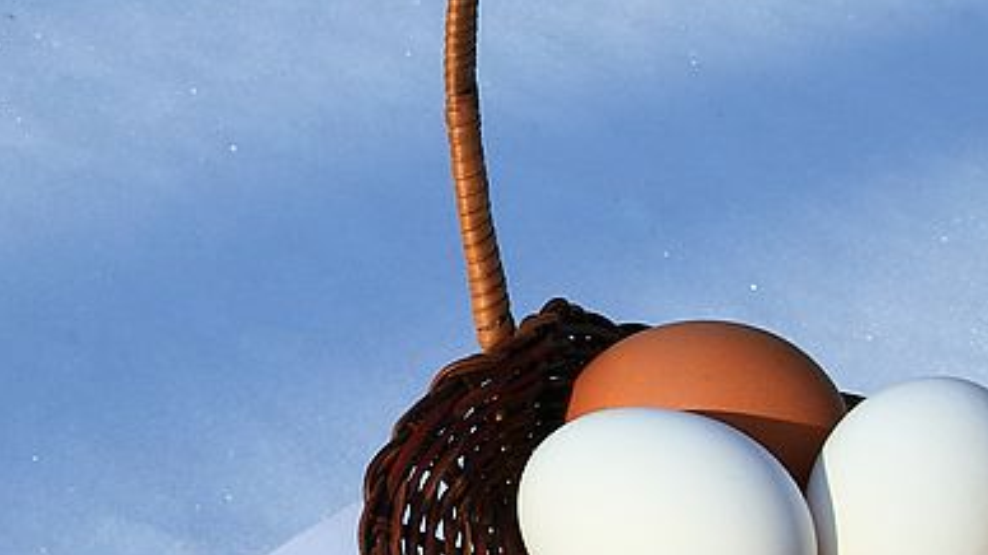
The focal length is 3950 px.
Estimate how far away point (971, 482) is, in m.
0.763
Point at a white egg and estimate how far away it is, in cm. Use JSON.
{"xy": [668, 533], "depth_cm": 75.6}
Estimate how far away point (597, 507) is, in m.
0.767
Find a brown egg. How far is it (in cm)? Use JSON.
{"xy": [719, 385], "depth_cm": 81.8}
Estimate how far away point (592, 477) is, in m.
0.774
